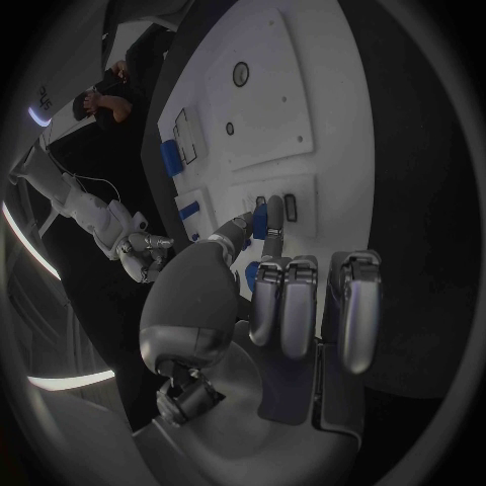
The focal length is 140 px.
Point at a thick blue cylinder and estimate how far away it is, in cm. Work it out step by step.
Location: (169, 151)
Opposite edges: (166, 140), (177, 174)
Size in pixels = sqrt((177 - 166)**2 + (174 - 140)**2) = 36 px
Actual size ~ 5.5 cm
Depth = focal length * actual size / size in pixels = 140 * 5.5 / 36 = 21.4 cm
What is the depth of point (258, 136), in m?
0.110
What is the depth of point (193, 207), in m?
0.223
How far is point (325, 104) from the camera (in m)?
0.070
